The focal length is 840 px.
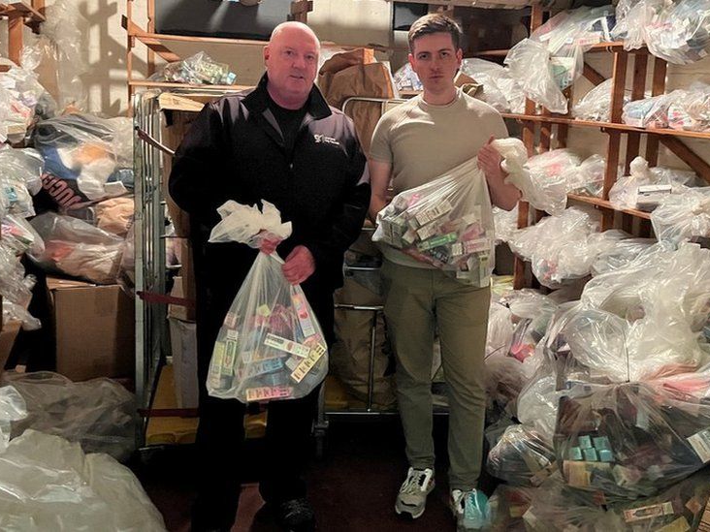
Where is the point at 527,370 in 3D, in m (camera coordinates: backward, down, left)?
(-3.11, 0.39, -0.64)

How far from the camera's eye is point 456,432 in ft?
8.77

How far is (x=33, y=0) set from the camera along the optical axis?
193 inches

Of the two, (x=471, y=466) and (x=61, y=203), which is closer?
(x=471, y=466)

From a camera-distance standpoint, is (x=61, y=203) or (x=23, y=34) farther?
(x=23, y=34)

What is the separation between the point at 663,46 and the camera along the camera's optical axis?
2891 millimetres

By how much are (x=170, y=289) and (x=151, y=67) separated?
234 centimetres

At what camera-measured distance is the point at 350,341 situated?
3075 mm

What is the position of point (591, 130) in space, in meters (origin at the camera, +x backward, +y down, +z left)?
(-3.82, -0.62, -1.08)

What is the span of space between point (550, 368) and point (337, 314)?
0.80 m

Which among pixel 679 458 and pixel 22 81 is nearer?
pixel 679 458

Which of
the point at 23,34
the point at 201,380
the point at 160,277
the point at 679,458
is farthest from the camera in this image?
the point at 23,34

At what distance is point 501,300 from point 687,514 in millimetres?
1762

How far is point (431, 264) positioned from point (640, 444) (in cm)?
80

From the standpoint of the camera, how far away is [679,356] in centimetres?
234

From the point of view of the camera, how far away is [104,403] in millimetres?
3078

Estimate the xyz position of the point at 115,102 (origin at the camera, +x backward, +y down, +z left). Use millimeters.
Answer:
(-5488, -1054, 1536)

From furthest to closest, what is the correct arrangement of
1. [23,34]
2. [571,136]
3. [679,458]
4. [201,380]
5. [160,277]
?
[23,34], [571,136], [160,277], [201,380], [679,458]

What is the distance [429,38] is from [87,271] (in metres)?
2.15

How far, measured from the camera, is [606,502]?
2.20 metres

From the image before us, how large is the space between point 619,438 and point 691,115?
1.30 metres

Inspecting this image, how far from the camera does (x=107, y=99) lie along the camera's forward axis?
5475 millimetres

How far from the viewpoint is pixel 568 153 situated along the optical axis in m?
3.77
